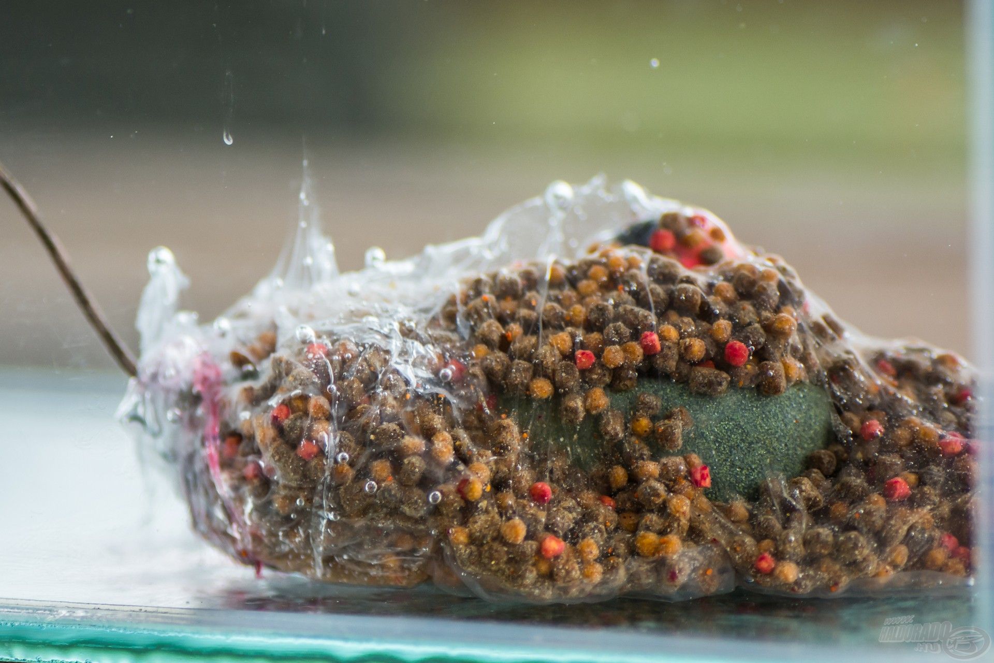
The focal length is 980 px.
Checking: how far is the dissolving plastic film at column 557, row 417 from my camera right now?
3 inches
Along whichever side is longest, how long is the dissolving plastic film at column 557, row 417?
3 inches
